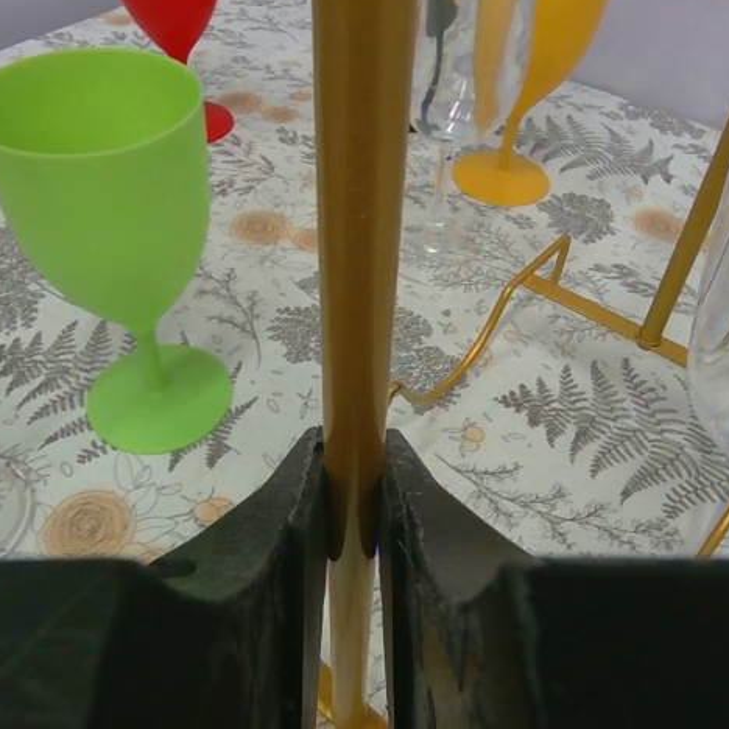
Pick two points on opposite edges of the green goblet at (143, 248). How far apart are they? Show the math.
Physical size ≈ 18.2 cm
Endpoints: (60, 51), (217, 423)
Apparent size = √((217 - 60)² + (423 - 51)²) = 404 px
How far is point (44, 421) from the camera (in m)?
0.343
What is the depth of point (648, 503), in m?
0.328
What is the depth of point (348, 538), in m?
0.125
